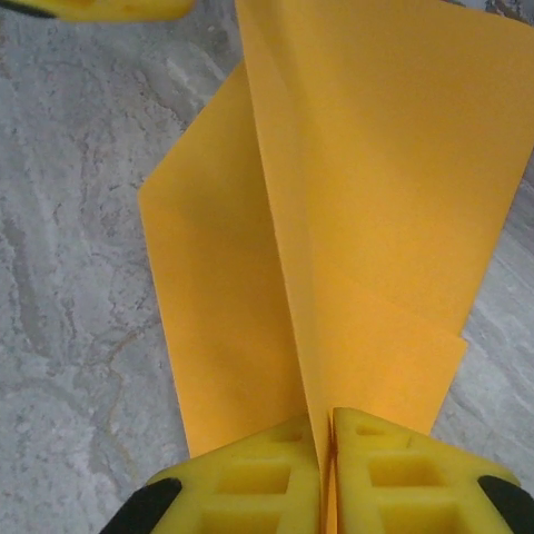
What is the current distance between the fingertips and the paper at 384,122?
around 3.5 inches
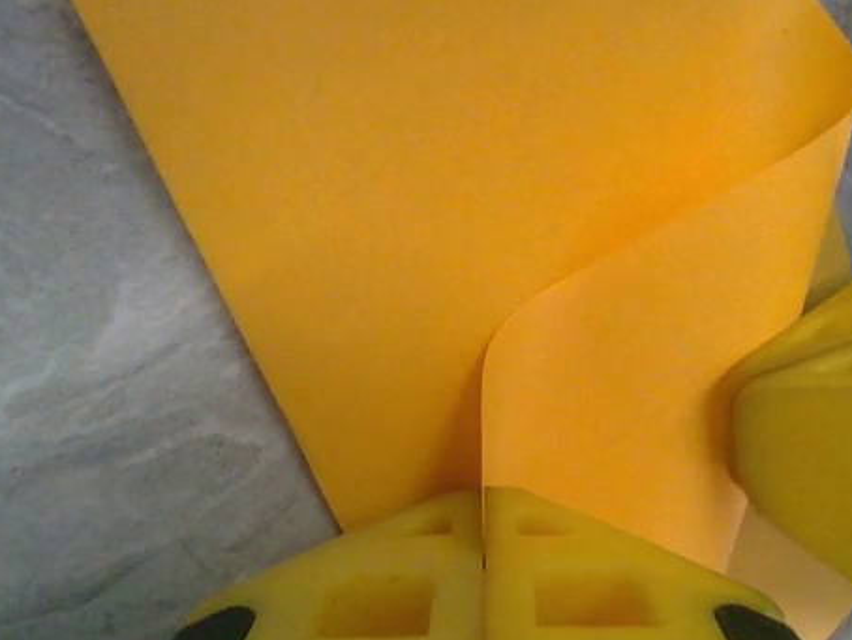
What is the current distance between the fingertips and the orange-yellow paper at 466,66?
around 2.3 inches
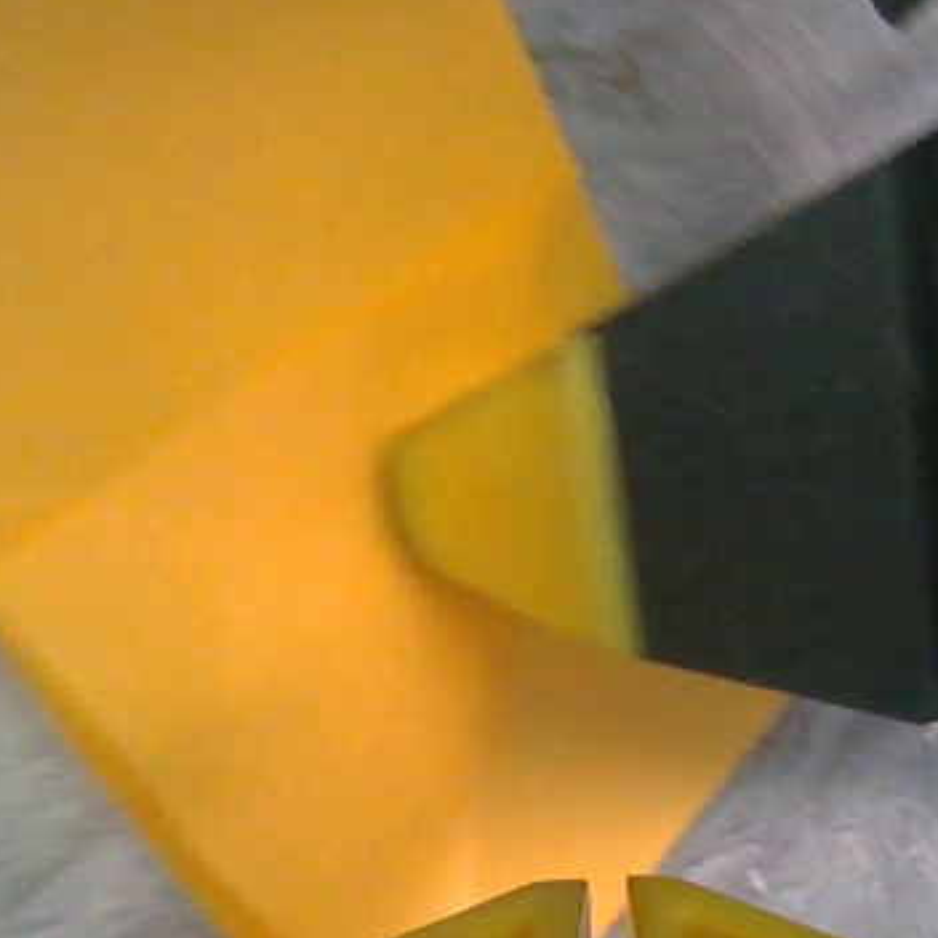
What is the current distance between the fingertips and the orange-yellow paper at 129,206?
around 3.6 inches
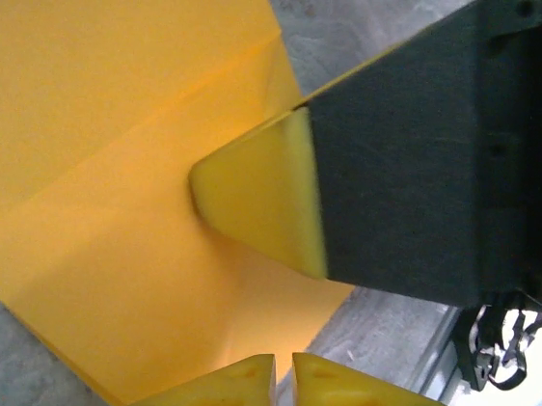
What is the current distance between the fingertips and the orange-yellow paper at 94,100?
around 3.0 inches
